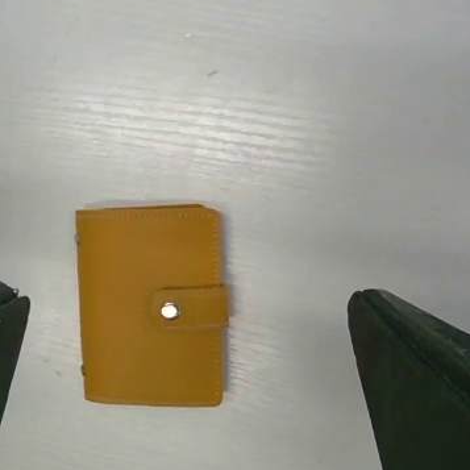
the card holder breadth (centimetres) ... 8.0
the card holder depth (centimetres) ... 29.6
